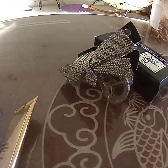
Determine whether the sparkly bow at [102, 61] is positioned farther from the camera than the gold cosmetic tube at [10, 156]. Yes.
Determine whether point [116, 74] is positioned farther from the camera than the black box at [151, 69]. No.
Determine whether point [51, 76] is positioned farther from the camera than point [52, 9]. No.
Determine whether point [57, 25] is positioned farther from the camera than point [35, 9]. No.
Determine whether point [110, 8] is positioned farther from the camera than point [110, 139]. Yes.
